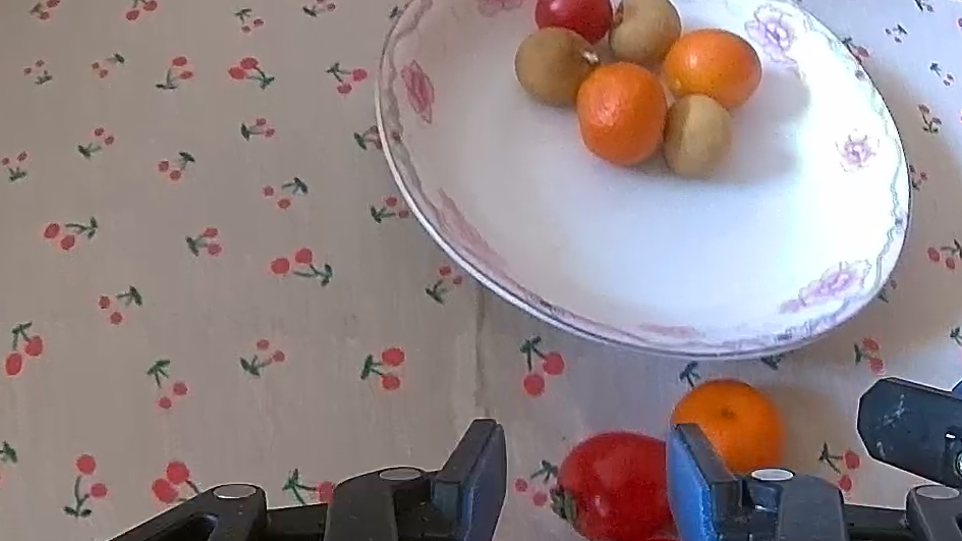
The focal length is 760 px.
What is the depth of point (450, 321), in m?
0.229
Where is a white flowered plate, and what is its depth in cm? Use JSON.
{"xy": [766, 254], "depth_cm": 26.0}
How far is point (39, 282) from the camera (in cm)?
19.5
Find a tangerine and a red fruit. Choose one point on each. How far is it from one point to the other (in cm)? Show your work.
Tangerine: at (709, 61), depth ≈ 26.7 cm
Red fruit: at (613, 479), depth ≈ 19.1 cm
Gap in the image plane ≈ 13.3 cm
Depth gap = 26.7 − 19.1 = 7.6 cm
Total distance = √(gap in the image plane² + depth gap²) = √(13.3² + 7.6²) = 15.3 cm
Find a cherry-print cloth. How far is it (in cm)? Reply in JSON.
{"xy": [115, 263], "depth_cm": 20.7}
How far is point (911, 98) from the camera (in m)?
0.336
